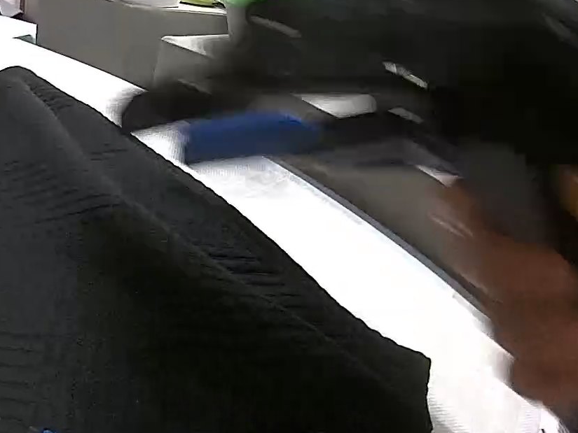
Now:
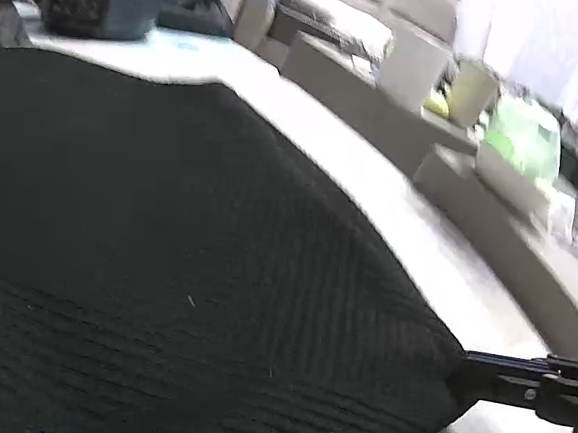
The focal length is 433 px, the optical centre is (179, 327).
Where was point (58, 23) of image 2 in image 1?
out of view
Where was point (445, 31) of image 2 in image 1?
out of view
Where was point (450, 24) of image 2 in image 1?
out of view
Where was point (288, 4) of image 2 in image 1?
out of view
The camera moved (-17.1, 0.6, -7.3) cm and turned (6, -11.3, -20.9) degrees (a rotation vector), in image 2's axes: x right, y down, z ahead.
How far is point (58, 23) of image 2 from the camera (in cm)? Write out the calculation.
In image 1: out of view, so can't triangulate
Depth ≈ 80.2 cm
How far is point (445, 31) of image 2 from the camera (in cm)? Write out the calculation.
In image 1: out of view, so can't triangulate
Depth ≈ 255.9 cm
